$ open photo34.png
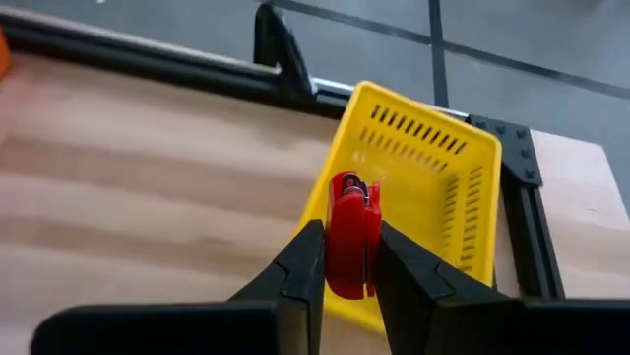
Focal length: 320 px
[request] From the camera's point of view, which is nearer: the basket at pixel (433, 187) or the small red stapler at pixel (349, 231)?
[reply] Weighing the basket at pixel (433, 187) against the small red stapler at pixel (349, 231) for camera distance, the nearer is the small red stapler.
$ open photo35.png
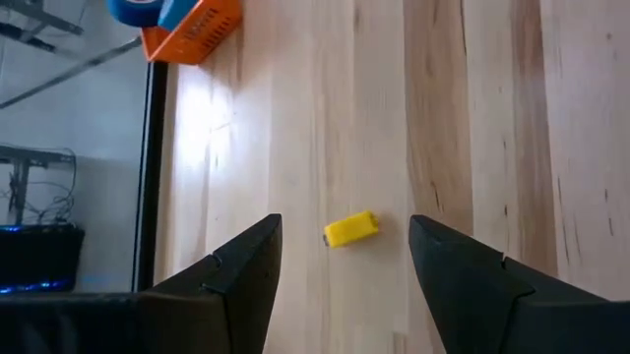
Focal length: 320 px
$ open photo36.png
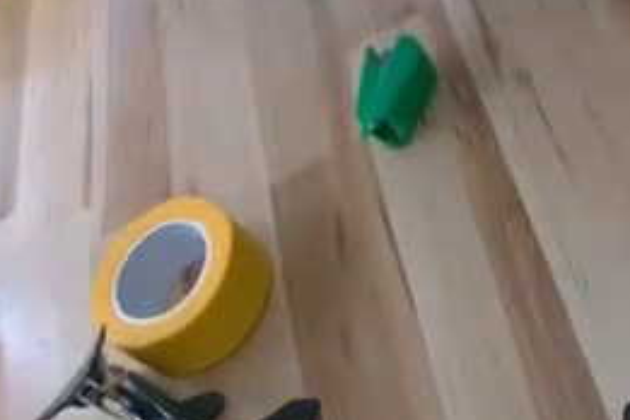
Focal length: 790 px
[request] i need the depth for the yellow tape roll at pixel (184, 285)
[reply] The camera is separated from the yellow tape roll at pixel (184, 285) by 271 millimeters.
